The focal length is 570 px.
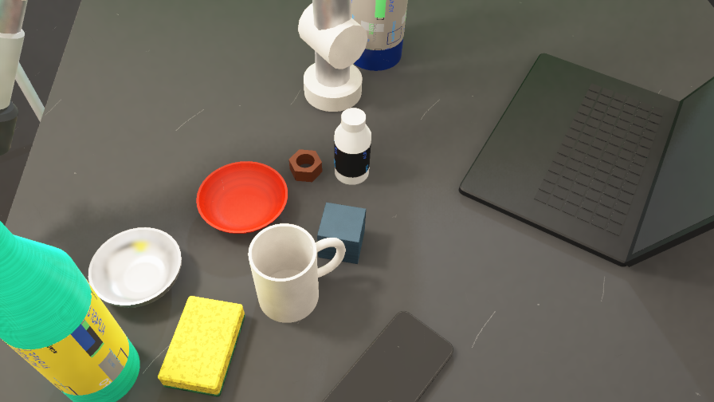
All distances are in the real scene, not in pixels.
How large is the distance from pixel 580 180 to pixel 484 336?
0.269m

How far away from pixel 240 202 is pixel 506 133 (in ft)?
1.259

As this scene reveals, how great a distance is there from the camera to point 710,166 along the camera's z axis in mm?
652

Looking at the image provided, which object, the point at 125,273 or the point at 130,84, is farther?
the point at 130,84

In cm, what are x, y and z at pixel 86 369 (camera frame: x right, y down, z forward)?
(-24.3, 15.1, 50.9)

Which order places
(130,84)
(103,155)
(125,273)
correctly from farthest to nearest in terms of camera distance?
(130,84) > (103,155) > (125,273)

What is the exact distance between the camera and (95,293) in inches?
19.68

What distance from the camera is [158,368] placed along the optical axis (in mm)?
601

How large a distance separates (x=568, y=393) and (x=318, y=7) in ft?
1.770

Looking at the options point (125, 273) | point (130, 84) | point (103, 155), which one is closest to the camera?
point (125, 273)

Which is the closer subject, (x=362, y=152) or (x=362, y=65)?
(x=362, y=152)

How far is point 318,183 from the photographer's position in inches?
29.83

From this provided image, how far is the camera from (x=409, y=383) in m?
0.590

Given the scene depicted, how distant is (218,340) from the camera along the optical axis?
1.946 ft

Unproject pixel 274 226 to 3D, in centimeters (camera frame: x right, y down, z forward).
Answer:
(-8.7, 2.7, 60.0)

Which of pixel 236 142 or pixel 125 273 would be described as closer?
pixel 125 273

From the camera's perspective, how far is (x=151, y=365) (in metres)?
0.602

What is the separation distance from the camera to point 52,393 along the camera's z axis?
58.1 centimetres

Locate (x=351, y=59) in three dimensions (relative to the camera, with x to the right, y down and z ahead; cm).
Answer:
(-0.8, -19.5, 78.2)

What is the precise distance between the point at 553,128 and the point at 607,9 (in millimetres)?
356

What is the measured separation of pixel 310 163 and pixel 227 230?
160 mm

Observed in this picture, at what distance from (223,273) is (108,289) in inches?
5.00

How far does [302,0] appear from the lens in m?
1.009
